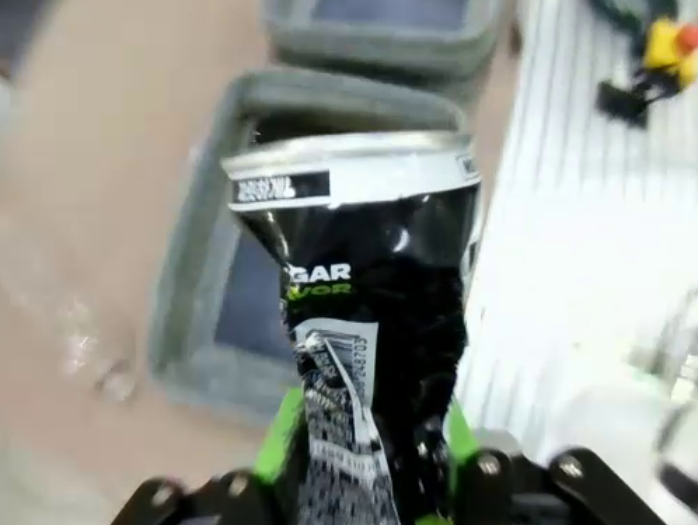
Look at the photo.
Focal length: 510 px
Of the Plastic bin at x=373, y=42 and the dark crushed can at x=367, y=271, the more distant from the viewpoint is the Plastic bin.
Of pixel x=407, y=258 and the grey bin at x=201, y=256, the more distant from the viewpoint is the grey bin at x=201, y=256.
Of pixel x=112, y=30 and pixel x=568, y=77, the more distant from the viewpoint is pixel x=568, y=77.
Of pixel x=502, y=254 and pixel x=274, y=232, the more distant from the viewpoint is pixel x=502, y=254.
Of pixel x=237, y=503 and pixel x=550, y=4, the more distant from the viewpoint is pixel x=550, y=4.
